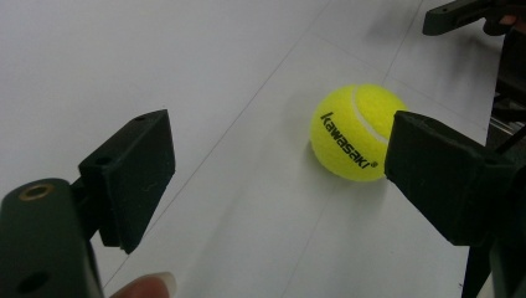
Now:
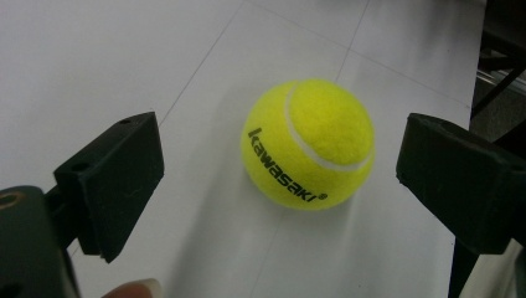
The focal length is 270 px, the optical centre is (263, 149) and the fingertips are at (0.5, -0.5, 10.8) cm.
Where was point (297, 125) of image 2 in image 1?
[361, 110]
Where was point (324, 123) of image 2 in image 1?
[380, 110]
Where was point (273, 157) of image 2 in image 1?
[341, 131]
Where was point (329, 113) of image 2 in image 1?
[384, 104]
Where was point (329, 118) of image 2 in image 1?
[384, 107]
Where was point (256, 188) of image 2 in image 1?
[317, 162]
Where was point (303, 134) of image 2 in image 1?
[365, 116]
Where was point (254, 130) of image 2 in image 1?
[326, 114]
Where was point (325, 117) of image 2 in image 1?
[381, 106]
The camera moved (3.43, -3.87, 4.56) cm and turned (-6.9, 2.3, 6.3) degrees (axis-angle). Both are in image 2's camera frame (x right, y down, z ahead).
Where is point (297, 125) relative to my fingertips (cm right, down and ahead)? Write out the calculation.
Match in image 1: (361, 110)
Lens distortion: small
Without the rotation = (361, 110) rotated by (6.9, -2.3, -6.3) degrees = (345, 67)
Shift in y = 67 - 125 = -58 px
Pixels from centre = 67 - 149 = -82 px
Depth = (focal length · move down - pixels from centre · move ahead) / shift = (270 · (-3.87) - (-82) · 4.56) / (-58) = (-1044.9 - (-373.92)) / (-58) = -670.98 / (-58) = 11.6 cm
Right of the camera = (x - centre x) · depth / focal length = (297 - 263) · 11.6 / 270 = 1.5 cm
Down from the camera = (y - centre y) · depth / focal length = (125 - 149) · 11.6 / 270 = -1.0 cm
From the fingertips = (right, down, depth) - fingertips = (1.5, -1.0, 11.6) - (0.5, -0.5, 10.8) = (1.0, -0.5, 0.8) cm
Between the fingers? maybe
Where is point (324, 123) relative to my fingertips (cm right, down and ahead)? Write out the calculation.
Match in image 1: (380, 110)
Lens distortion: small
Without the rotation = (380, 110) rotated by (6.9, -2.3, -6.3) degrees = (364, 65)
Shift in y = 65 - 123 = -58 px
Pixels from centre = 65 - 149 = -84 px
Depth = (focal length · move down - pixels from centre · move ahead) / shift = (270 · (-3.87) - (-84) · 4.56) / (-58) = (-1044.9 - (-383.04)) / (-58) = -661.86 / (-58) = 11.4 cm
Right of the camera = (x - centre x) · depth / focal length = (324 - 263) · 11.4 / 270 = 2.6 cm
Down from the camera = (y - centre y) · depth / focal length = (123 - 149) · 11.4 / 270 = -1.1 cm
From the fingertips = (right, down, depth) - fingertips = (2.6, -1.1, 11.4) - (0.5, -0.5, 10.8) = (2.1, -0.6, 0.6) cm
Between the fingers? maybe
